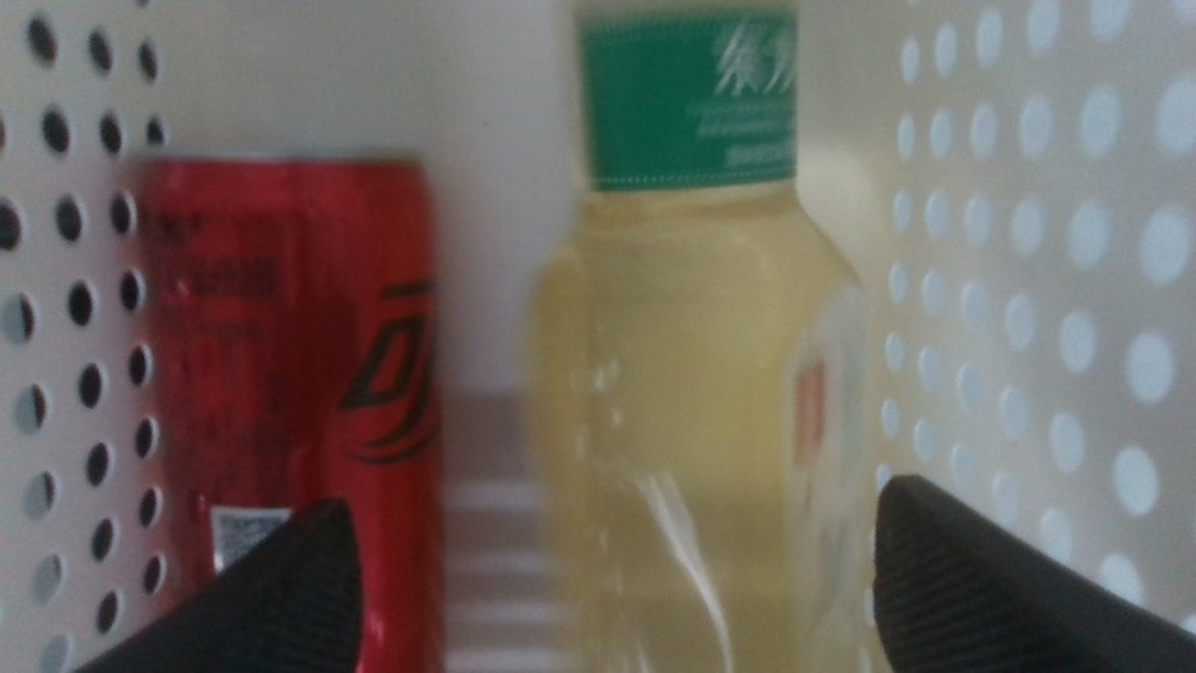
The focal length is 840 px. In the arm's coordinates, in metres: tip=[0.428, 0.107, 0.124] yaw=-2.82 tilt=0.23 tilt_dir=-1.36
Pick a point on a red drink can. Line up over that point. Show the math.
Red drink can: pixel (299, 356)
Where the gripper would land: (607, 411)
Error right in the picture ≈ -0.066 m
Error up in the picture ≈ 0.021 m
Picture right, in the arm's axes = (cos(yaw), sin(yaw)) = (cos(-2.82), sin(-2.82)) = (-0.949, -0.316)
Picture up, in the arm's axes = (-sin(yaw), cos(yaw)) = (0.316, -0.949)
Move = error right × picture right + error up × picture up = -0.066 × (-0.949, -0.316) + 0.021 × (0.316, -0.949) = (0.069, 0.001) m
Target = tip + move = (0.428, 0.107) + (0.069, 0.001) = (0.497, 0.108) m
Distance to move = √(0.069² + 0.001²) = 0.069 m
Already lined up (within 0.02 m)? 0.069 ≥ 0.02, so no
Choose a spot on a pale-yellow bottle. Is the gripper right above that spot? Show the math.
Pale-yellow bottle: pixel (701, 391)
Where the gripper would land: (607, 411)
Error right in the picture ≈ 0.023 m
Error up in the picture ≈ 0.006 m
Picture right, in the arm's axes = (cos(yaw), sin(yaw)) = (cos(-2.82), sin(-2.82)) = (-0.949, -0.316)
Picture up, in the arm's axes = (-sin(yaw), cos(yaw)) = (0.316, -0.949)
Move = error right × picture right + error up × picture up = 0.023 × (-0.949, -0.316) + 0.006 × (0.316, -0.949) = (-0.020, -0.013) m
Target = tip + move = (0.428, 0.107) + (-0.020, -0.013) = (0.408, 0.094) m
Distance to move = √((-0.020)² + (-0.013)²) = 0.024 m
Lined up (within 0.02 m)? 0.024 ≥ 0.02, so no
